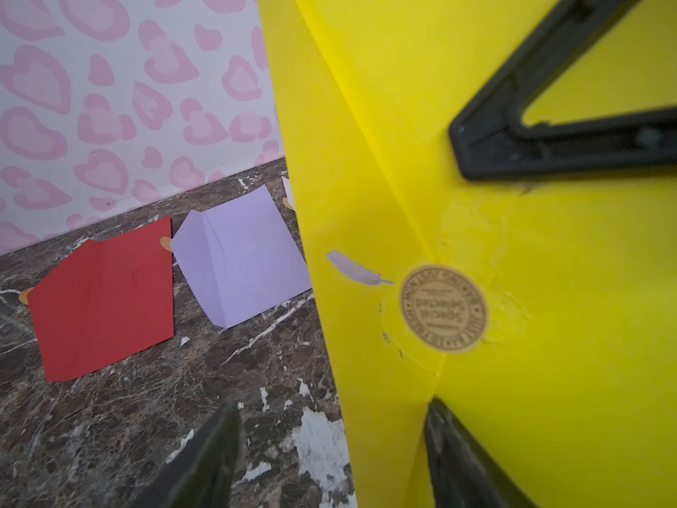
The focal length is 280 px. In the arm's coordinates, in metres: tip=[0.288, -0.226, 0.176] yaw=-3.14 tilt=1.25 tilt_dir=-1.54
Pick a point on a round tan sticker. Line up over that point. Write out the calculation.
Round tan sticker: at (443, 307)
Going straight down, the gripper lands at: (347, 490)
Offset right in the image: about 0.036 m
Offset up in the image: about 0.017 m
Image right, in the arm's axes = (cos(yaw), sin(yaw)) = (cos(-3.14), sin(-3.14)) = (-1.000, -0.002)
Image up, in the arm's axes = (-sin(yaw), cos(yaw)) = (0.002, -1.000)
Move = offset right * image right + offset up * image up = 0.036 * (-1.000, -0.002) + 0.017 * (0.002, -1.000) = (-0.036, -0.017) m
New position = tip + move = (0.288, -0.226) + (-0.036, -0.017) = (0.252, -0.243) m
Distance to move = sqrt((-0.036)^2 + (-0.017)^2) = 0.040 m
Lined up before moving (within 0.02 m)? 0.040 >= 0.02, so no
